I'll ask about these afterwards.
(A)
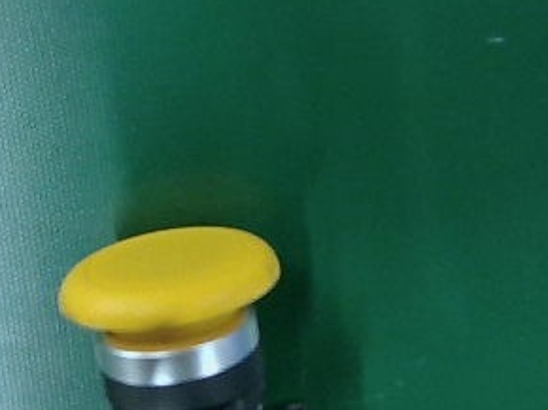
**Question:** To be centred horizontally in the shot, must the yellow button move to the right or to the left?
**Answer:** Right.

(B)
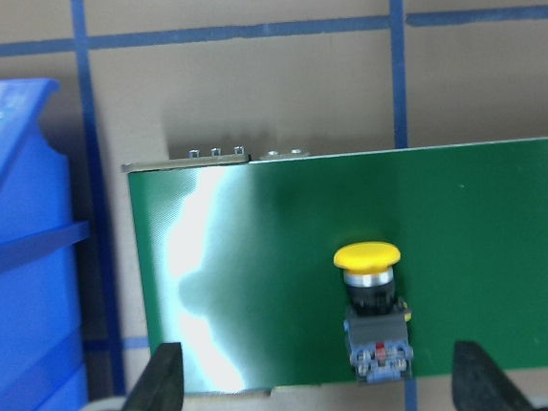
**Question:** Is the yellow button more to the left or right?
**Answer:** Right.

